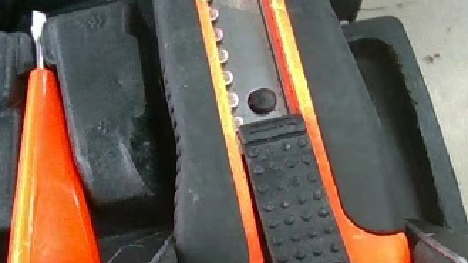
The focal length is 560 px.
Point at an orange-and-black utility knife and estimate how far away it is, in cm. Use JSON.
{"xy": [253, 147], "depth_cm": 9.1}
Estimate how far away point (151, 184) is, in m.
0.117
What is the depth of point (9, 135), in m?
0.124
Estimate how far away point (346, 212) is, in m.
0.087
